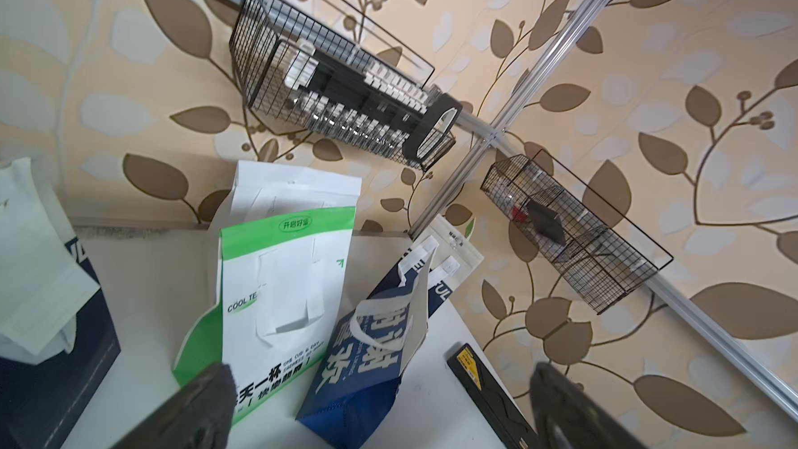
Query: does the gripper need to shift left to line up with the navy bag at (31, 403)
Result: Yes.
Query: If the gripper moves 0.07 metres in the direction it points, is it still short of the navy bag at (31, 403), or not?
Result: Yes.
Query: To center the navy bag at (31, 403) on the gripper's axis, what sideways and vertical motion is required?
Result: Left 0.303 metres, down 0.171 metres.
